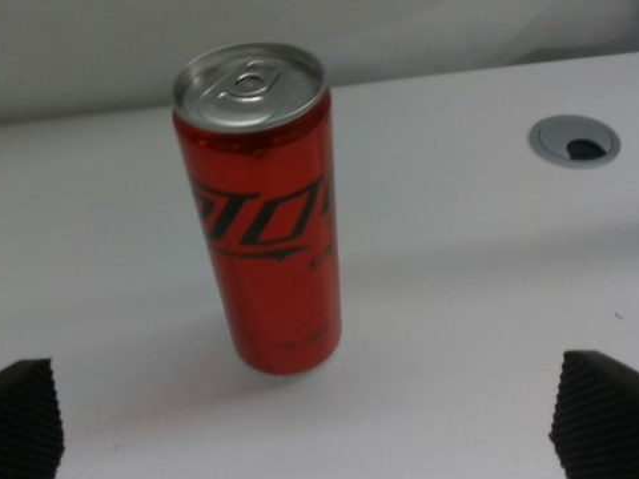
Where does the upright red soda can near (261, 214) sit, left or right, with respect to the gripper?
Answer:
left
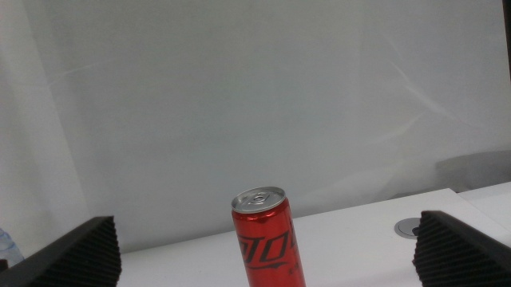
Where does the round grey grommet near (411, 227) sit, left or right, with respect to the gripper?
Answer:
right
